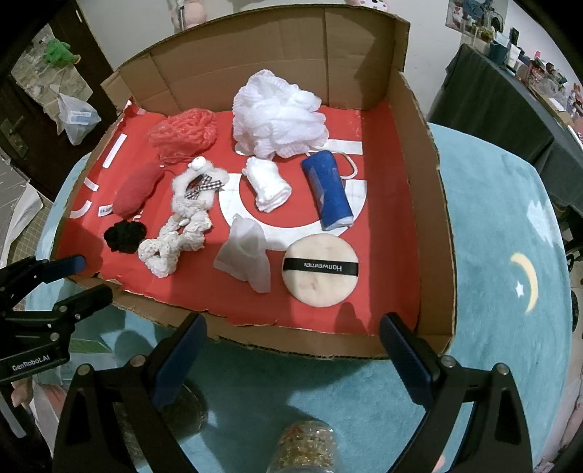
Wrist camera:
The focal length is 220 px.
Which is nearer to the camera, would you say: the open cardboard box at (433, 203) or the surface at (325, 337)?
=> open cardboard box at (433, 203)
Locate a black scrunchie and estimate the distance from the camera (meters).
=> (125, 237), 0.171 m
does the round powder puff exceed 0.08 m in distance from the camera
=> yes
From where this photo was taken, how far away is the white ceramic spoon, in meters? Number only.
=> not found
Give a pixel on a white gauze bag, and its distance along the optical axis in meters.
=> (246, 252), 0.152 m
